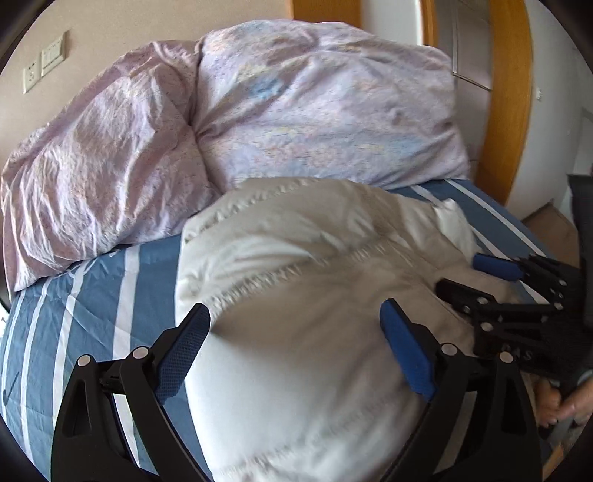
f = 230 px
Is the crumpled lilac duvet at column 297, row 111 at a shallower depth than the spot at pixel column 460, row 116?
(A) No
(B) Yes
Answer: (B) Yes
